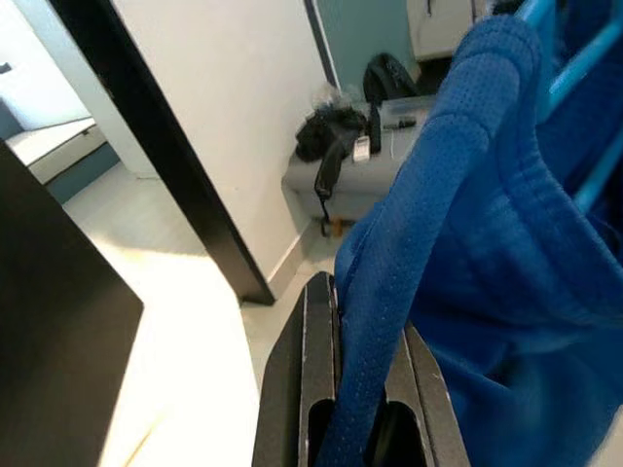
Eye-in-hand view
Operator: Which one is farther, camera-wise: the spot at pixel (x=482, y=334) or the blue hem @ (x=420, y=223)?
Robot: the spot at pixel (x=482, y=334)
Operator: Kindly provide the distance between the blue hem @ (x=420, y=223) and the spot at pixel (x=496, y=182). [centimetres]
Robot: ~3.6 centimetres
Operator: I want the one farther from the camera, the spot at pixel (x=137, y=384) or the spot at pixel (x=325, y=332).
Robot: the spot at pixel (x=137, y=384)
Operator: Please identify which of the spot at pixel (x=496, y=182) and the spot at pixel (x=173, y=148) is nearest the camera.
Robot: the spot at pixel (x=496, y=182)
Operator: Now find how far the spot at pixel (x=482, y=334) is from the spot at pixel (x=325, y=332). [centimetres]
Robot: ~5.5 centimetres
